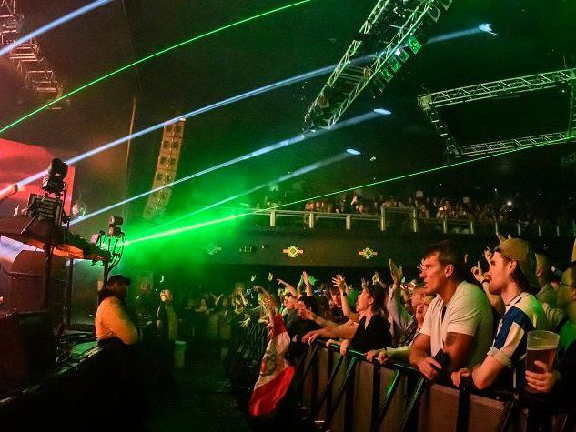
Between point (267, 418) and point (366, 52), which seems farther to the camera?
point (366, 52)

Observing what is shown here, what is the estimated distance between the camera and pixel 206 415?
263 inches

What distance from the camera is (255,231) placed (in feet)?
53.6

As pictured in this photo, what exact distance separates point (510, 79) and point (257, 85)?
268 inches

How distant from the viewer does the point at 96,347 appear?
5.02m

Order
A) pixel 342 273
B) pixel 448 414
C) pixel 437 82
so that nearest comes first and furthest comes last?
pixel 448 414 < pixel 437 82 < pixel 342 273

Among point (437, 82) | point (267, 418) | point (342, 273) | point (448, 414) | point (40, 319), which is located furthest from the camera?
point (342, 273)

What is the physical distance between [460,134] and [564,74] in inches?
198

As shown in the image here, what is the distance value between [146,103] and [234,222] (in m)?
5.18

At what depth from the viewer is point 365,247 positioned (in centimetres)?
1731

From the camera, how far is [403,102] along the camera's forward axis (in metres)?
15.9

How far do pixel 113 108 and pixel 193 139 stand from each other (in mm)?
6853

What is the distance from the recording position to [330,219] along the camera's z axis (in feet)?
57.5

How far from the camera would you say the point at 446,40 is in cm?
1215

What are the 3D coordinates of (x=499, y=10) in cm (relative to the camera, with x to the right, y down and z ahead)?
(455, -445, 1073)

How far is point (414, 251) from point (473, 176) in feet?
18.3

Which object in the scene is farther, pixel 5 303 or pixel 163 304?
pixel 163 304

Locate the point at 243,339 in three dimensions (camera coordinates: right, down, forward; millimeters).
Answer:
(-989, 2722, 10470)

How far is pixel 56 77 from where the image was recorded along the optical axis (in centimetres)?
888

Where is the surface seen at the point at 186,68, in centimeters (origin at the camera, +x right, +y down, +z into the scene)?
(-263, -380, 1216)

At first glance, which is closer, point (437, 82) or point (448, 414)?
point (448, 414)

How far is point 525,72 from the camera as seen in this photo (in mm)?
13649

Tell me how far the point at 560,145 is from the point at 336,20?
11933 mm
